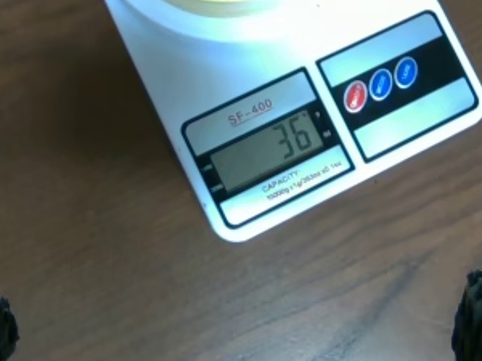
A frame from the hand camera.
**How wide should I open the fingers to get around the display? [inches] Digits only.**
0.8

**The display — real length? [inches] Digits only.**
2.0

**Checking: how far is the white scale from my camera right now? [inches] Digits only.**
9.9

